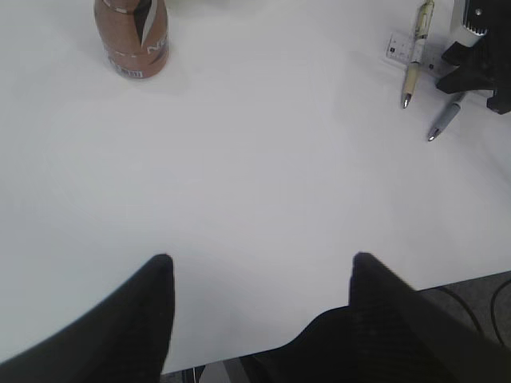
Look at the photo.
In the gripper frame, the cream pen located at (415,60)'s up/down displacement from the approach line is 35 mm up.
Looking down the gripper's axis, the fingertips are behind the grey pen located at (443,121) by 351 mm.
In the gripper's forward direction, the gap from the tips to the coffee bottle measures 227 mm.
